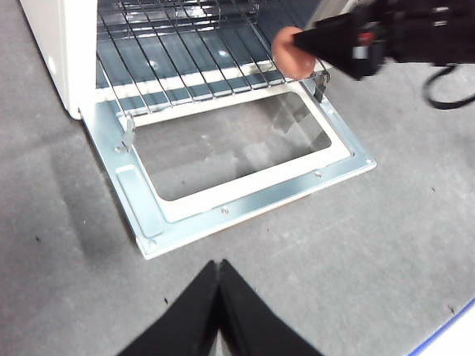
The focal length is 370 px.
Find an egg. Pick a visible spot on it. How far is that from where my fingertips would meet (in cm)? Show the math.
Where the fingertips would meet: pixel (222, 269), depth: about 12.3 cm
Egg: pixel (296, 63), depth: about 41.3 cm
Forward = object depth - fingertip depth = 41.3 - 12.3 = 29.0 cm
Right of the fingertips: about 8.4 cm
Down from the fingertips: about -16.0 cm
Distance = sqrt(forward^2 + right^2 + down^2) = sqrt(29.0^2 + 8.4^2 + (-16.0)^2) = 34.2 cm
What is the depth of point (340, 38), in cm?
34.8
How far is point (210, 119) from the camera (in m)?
0.454
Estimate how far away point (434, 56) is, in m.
0.305
